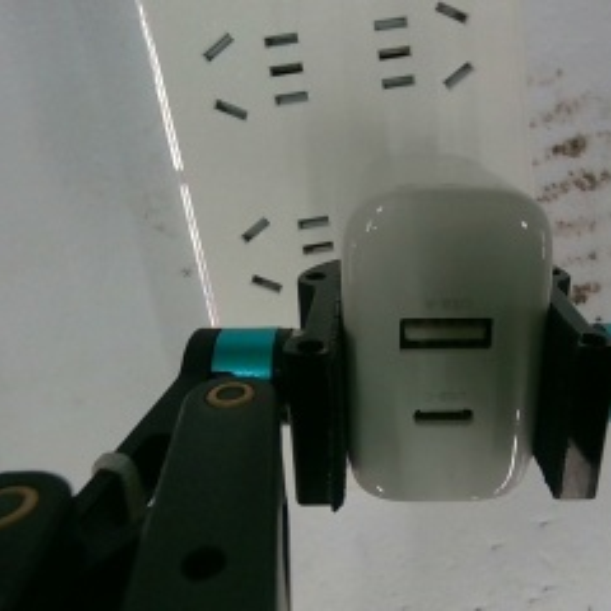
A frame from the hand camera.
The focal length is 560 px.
Operator: I'd like to know the width of the white charger block. Measure in centimetres. Format: JSON
Robot: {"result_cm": 3.2}
Operator: Camera distance of the white charger block? Measure in centimetres. Format: JSON
Robot: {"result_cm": 9.0}
Operator: need distance the white charger block located at column 446, row 370 to the white power strip located at column 344, row 141
Measure in centimetres. Format: JSON
Robot: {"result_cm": 6.8}
